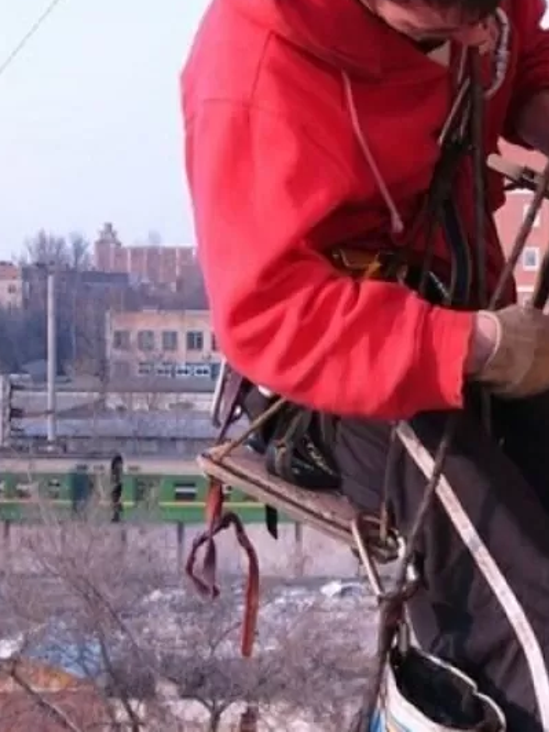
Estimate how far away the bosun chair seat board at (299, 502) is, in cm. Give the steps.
Opposite edges: (204, 451), (378, 537)
True span ~ 23.2 cm
Span in the image = sqrt((378 - 204)**2 + (537 - 451)**2) = 194 px
Focal length ~ 1630 px
Distance from the camera = focal length * true span / span in the image = 1630 * 23.2 / 194 = 194.9 cm
